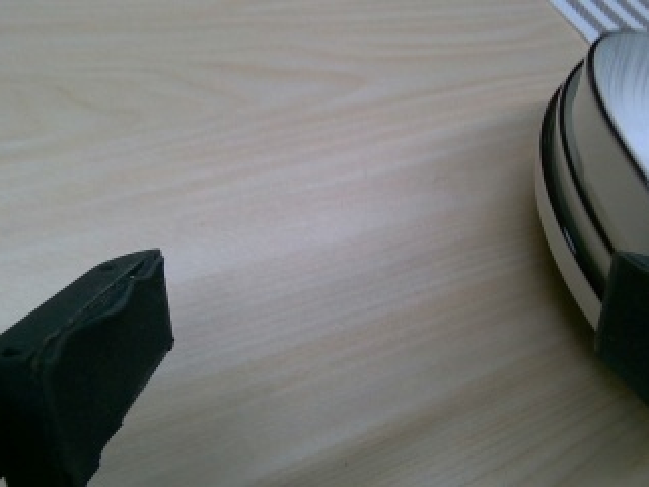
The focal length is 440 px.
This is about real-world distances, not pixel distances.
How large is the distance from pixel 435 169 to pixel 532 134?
0.060 m

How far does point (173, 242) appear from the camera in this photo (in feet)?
0.458

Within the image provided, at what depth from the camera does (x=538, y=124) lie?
0.667 ft

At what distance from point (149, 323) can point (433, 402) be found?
0.281 ft

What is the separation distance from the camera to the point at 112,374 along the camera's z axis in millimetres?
70

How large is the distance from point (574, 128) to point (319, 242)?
85 mm

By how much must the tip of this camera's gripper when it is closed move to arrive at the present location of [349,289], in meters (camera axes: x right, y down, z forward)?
(-0.006, 0.007, 0.029)

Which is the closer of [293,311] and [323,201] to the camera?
[293,311]

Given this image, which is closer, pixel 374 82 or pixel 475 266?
pixel 475 266

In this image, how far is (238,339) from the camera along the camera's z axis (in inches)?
5.02

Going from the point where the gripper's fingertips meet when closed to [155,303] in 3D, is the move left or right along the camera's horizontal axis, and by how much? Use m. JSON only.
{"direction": "left", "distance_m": 0.045}

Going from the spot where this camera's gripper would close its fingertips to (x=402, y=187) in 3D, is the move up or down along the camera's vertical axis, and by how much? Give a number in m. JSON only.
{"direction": "up", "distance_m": 0.029}

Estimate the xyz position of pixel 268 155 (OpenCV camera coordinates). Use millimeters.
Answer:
(-20, -33, 164)

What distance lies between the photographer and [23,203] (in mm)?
138

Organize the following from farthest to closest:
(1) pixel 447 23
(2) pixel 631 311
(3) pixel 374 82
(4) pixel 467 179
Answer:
(1) pixel 447 23 → (3) pixel 374 82 → (4) pixel 467 179 → (2) pixel 631 311

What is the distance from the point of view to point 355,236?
6.01 inches

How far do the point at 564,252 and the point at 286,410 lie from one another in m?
0.094

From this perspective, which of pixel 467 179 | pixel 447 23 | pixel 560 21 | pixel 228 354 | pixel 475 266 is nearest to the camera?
pixel 228 354

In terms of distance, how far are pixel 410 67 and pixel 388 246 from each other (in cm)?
10.3

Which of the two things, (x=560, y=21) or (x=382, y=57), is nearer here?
(x=382, y=57)

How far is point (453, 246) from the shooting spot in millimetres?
158

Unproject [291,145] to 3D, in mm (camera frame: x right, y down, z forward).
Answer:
(-12, -38, 169)

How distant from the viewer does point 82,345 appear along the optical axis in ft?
0.209

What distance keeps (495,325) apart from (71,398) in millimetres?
123

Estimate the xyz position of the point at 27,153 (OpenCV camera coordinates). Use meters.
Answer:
(-0.097, -0.030, 0.147)

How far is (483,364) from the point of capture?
13.6 centimetres

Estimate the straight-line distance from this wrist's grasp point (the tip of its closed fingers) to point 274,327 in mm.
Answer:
38
